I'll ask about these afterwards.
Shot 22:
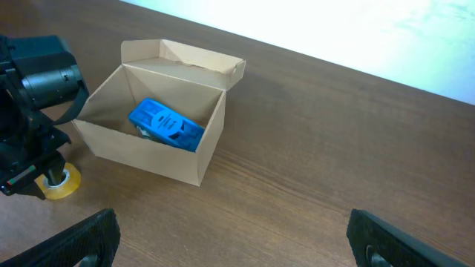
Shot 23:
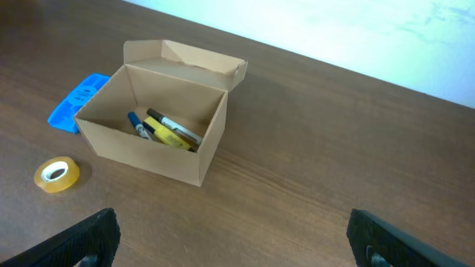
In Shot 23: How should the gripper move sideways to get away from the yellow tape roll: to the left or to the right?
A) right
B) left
A)
